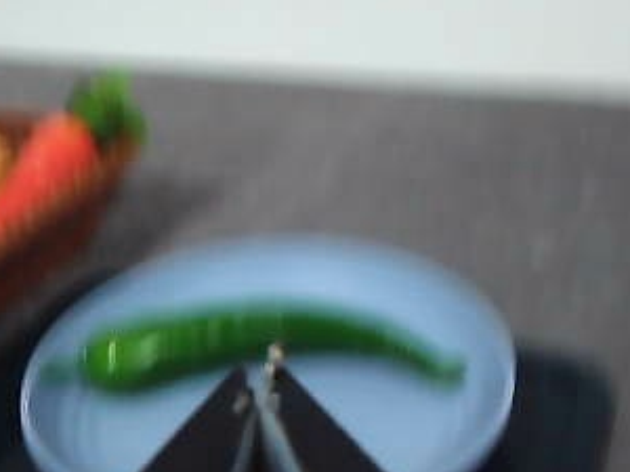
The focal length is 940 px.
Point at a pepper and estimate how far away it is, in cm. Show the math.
Location: (141, 353)
Endpoints: (82, 350), (418, 339)
Span in the image = √((418 − 82)² + (350 − 339)²) = 336 px
True span ≈ 14.8 cm
Distance from the camera = focal length × true span ÷ span in the image = 940 × 14.8 ÷ 336 = 41.4 cm
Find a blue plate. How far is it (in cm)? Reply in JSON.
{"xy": [431, 433], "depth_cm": 38.0}
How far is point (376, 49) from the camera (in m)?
0.795
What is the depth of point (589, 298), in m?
0.476
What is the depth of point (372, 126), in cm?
70.5
